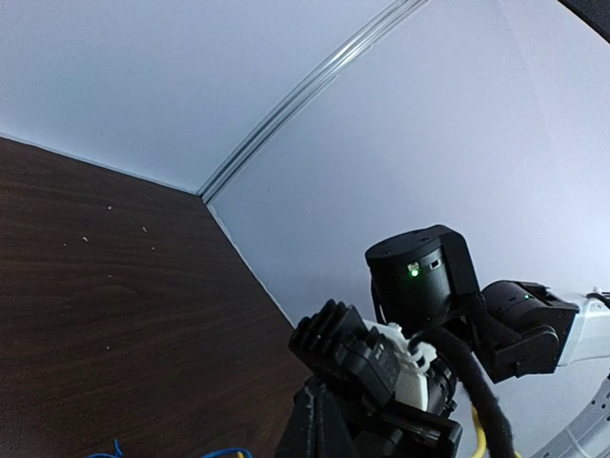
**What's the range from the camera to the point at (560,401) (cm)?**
~42.6 centimetres.

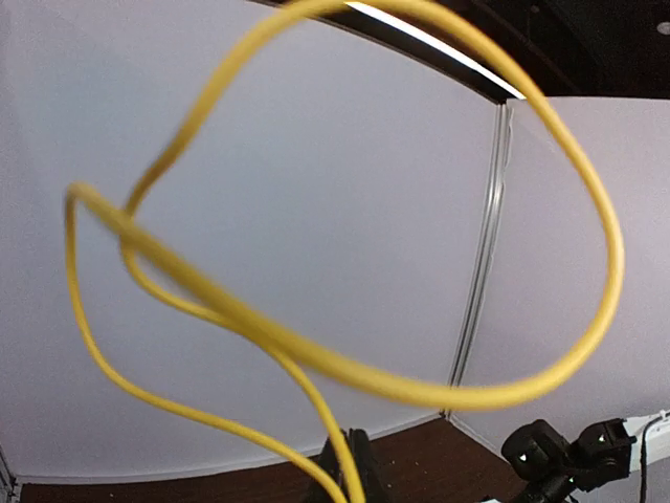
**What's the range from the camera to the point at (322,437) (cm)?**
~79.7 centimetres.

